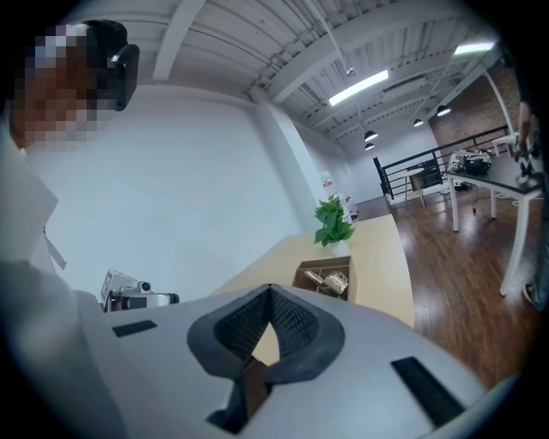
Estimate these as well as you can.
**Question:** If I'm looking through this camera, how far away is the spot at pixel <339, 279>, in m?
**Answer:** Looks like 0.345 metres.

**Question:** Compare the spot at pixel <366, 189> with the potted plant: which one is closer to the camera?
**Answer:** The potted plant is closest.

